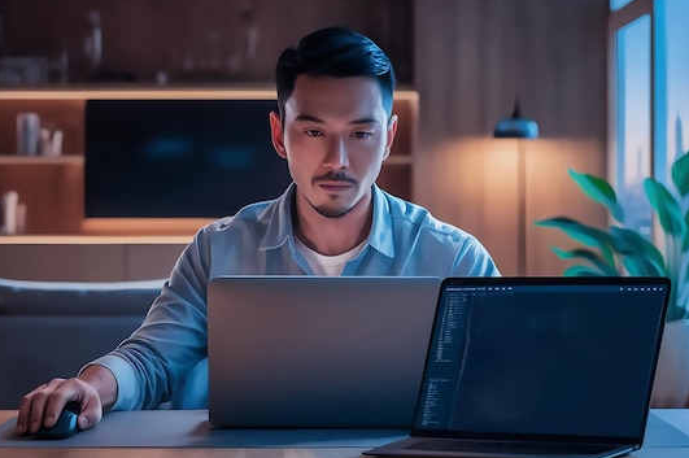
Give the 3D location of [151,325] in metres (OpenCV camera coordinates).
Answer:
(-0.35, 0.18, 1.90)

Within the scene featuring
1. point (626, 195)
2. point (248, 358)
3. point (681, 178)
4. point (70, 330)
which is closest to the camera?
point (248, 358)

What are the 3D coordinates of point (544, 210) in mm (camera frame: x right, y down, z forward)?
(1144, -104, 5983)

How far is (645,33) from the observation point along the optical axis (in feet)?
17.7

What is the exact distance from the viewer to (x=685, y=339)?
13.6ft

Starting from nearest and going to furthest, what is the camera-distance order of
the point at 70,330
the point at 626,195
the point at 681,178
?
1. the point at 70,330
2. the point at 681,178
3. the point at 626,195

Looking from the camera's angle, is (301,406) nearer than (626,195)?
Yes

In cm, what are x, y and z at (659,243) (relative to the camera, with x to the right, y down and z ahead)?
(157, 7, 522)

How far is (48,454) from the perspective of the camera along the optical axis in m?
1.34

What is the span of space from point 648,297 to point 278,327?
498mm

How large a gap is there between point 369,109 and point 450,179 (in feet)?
13.2

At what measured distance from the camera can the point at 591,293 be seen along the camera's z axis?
1367 mm

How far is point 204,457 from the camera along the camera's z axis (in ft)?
4.36

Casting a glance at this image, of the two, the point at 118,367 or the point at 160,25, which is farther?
the point at 160,25

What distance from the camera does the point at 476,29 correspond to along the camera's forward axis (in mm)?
5925

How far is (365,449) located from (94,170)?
4854 millimetres

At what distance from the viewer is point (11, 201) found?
5.87 metres

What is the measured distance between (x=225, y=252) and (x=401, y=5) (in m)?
4.32

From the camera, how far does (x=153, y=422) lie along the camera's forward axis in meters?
1.55

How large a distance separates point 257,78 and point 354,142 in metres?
4.28

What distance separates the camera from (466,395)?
1.39 meters

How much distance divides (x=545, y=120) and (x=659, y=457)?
476cm
